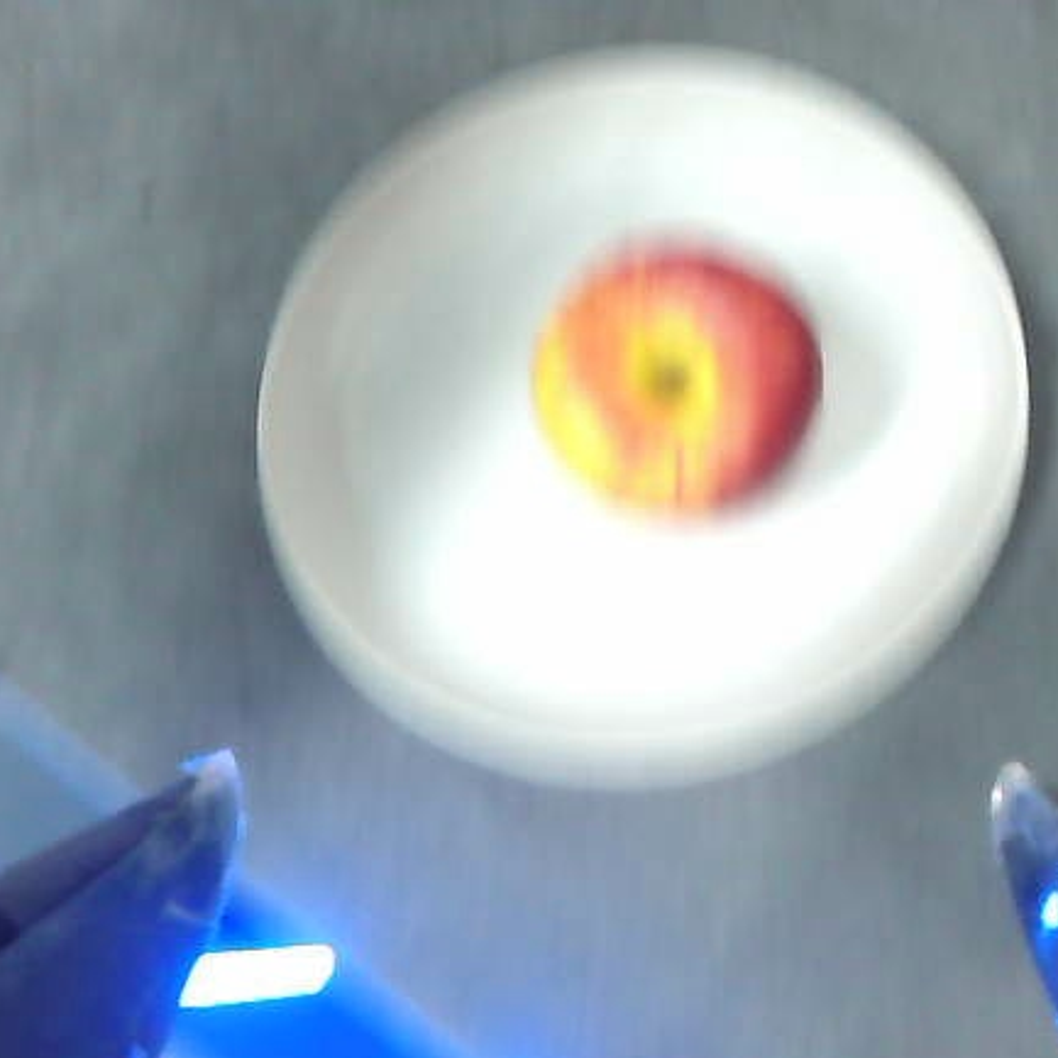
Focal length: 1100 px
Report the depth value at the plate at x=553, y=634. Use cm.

30.0

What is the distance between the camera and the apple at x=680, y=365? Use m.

0.243

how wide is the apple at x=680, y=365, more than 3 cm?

yes

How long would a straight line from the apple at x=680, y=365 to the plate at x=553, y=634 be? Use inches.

3.5

